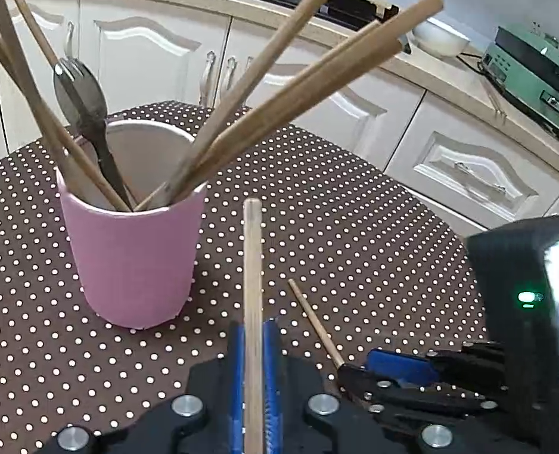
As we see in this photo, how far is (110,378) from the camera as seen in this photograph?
0.199m

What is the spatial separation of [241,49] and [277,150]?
39.4 cm

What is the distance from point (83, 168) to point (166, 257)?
64mm

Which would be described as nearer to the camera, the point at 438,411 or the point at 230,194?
the point at 438,411

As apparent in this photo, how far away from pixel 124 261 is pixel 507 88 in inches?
35.76

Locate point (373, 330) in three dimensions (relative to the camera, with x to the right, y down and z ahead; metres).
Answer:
(0.077, 0.083, 0.283)

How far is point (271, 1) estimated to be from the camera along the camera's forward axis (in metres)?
0.672

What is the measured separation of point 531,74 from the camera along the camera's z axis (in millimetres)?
653

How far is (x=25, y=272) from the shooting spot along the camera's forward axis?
22.6cm

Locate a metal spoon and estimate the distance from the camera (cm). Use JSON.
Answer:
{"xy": [80, 99], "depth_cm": 17.5}

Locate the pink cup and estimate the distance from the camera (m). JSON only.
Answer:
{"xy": [133, 260], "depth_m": 0.177}

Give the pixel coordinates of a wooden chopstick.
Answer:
(254, 271)

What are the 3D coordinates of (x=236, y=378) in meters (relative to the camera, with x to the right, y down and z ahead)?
(-0.011, 0.040, 0.091)

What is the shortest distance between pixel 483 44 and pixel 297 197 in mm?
1088

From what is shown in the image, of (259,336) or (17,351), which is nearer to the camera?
(259,336)

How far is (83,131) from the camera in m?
0.182

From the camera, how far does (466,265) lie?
1.237 feet

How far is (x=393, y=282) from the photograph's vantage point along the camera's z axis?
1.071 ft

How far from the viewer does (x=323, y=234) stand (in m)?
0.343
